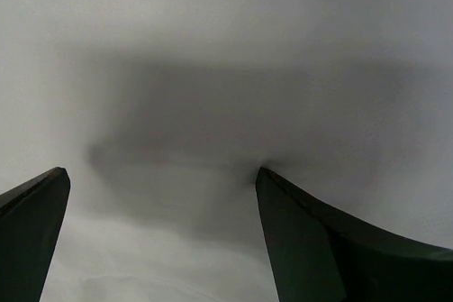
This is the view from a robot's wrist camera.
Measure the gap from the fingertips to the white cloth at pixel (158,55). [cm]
roughly 5.1 cm
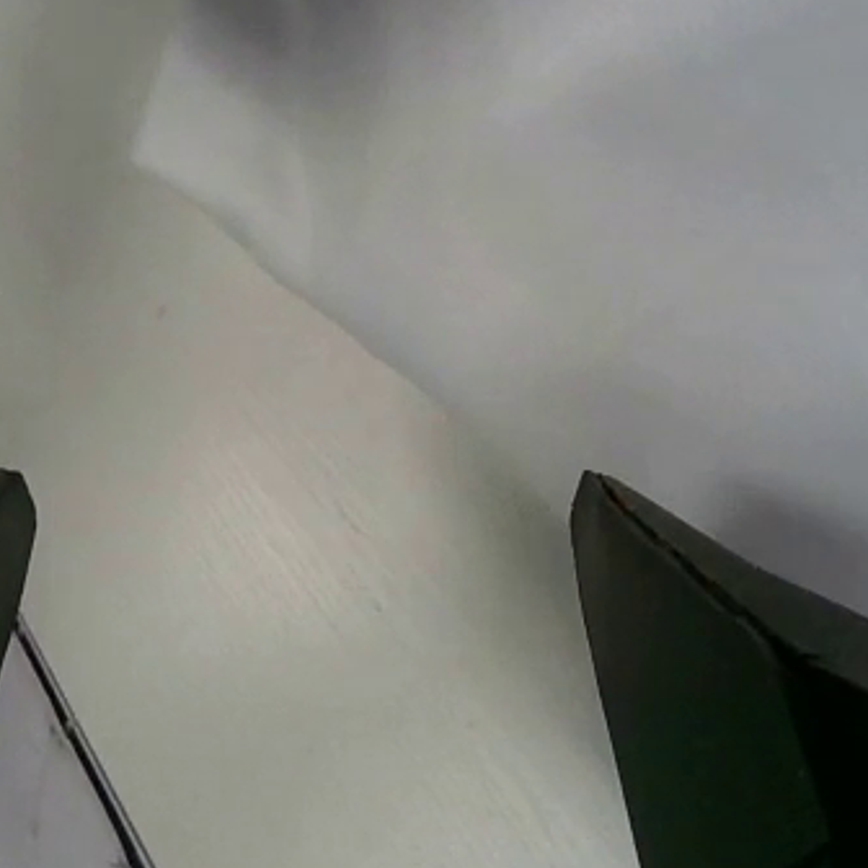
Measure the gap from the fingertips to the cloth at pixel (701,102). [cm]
roughly 9.9 cm
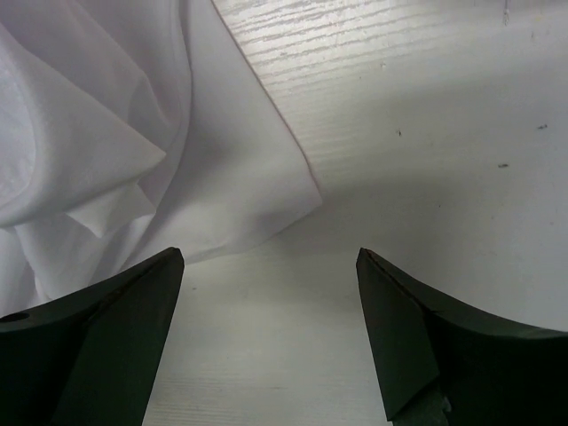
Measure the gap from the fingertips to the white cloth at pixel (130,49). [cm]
roughly 13.5 cm
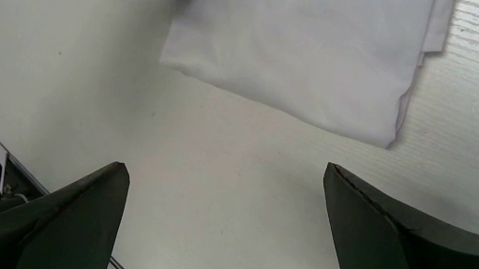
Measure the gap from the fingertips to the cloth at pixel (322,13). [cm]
roughly 17.9 cm
